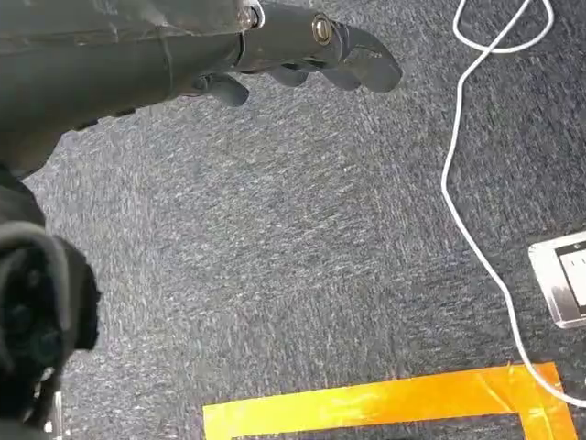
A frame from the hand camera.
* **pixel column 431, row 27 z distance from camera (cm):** 69.1
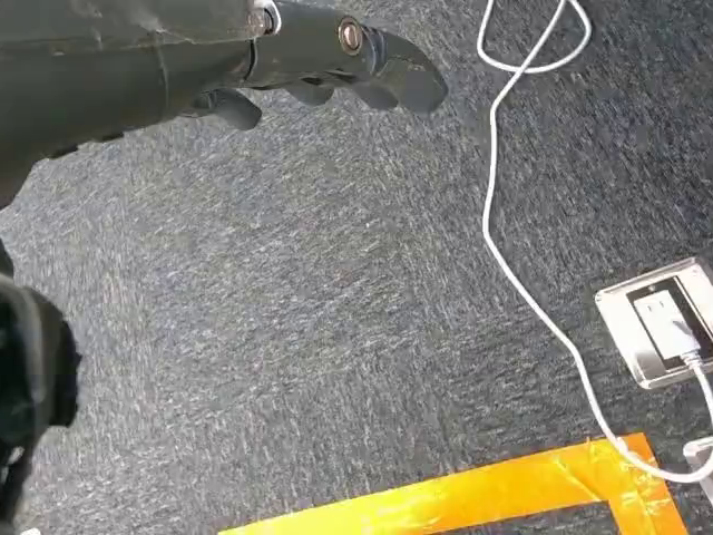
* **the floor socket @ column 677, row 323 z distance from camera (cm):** 54.2
